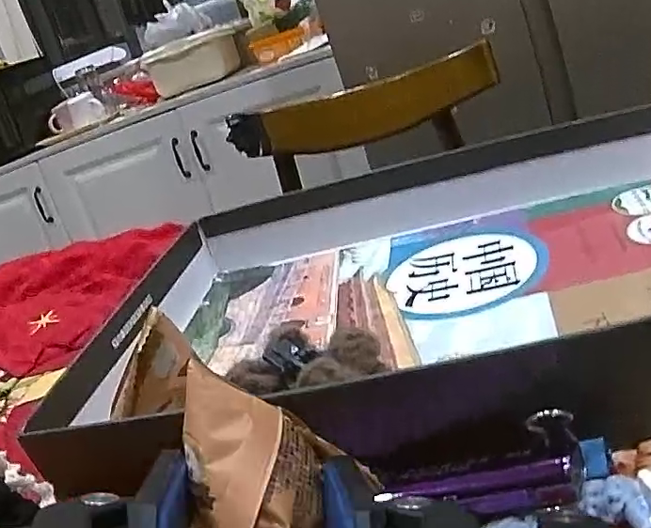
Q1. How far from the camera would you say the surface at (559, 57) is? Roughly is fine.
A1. 1.4 m

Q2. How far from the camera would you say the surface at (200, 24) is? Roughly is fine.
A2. 1.9 m

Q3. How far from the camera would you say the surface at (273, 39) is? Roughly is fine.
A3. 1.9 m

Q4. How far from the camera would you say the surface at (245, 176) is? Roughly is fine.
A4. 1.9 m

